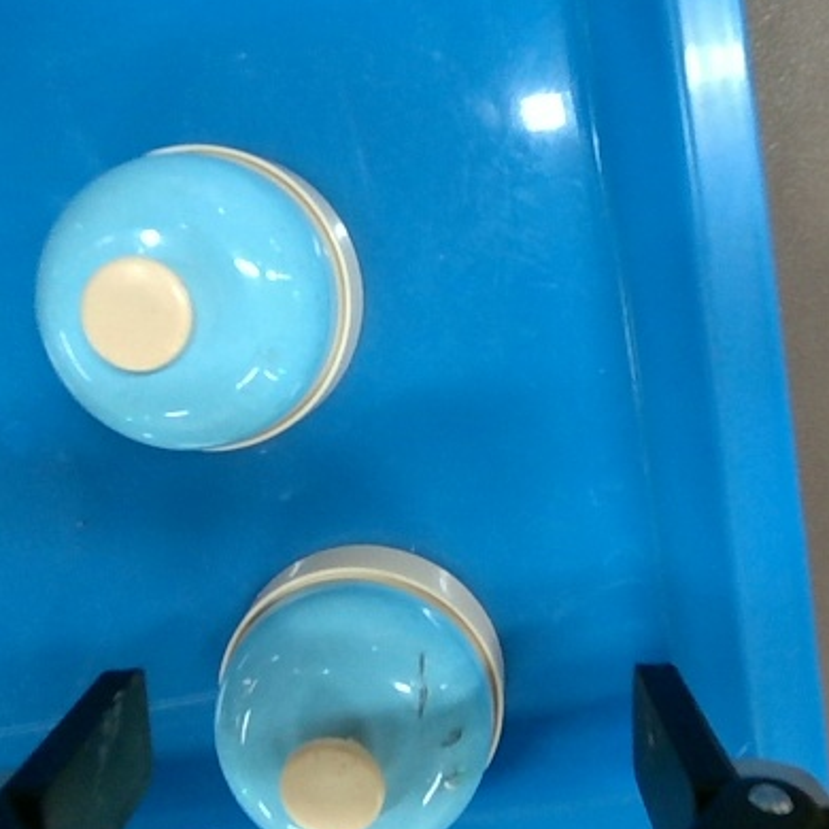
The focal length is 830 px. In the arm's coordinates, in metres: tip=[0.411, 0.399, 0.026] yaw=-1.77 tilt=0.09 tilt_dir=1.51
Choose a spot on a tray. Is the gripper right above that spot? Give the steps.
Tray: pixel (494, 58)
Going straight down, the gripper lands at: (390, 681)
Error right in the image: about 0.021 m
Error up in the image: about 0.126 m
Image right, in the arm's axes = (cos(yaw), sin(yaw)) = (cos(-1.77), sin(-1.77)) = (-0.198, -0.980)
Image up, in the arm's axes = (-sin(yaw), cos(yaw)) = (0.980, -0.198)
Move = error right * image right + error up * image up = 0.021 * (-0.198, -0.980) + 0.126 * (0.980, -0.198) = (0.119, -0.046) m
Goal = tip + move = (0.411, 0.399) + (0.119, -0.046) = (0.530, 0.353) m
Distance to move = sqrt(0.119^2 + (-0.046)^2) = 0.128 m
Lined up (within 0.02 m)? 0.128 >= 0.02, so no
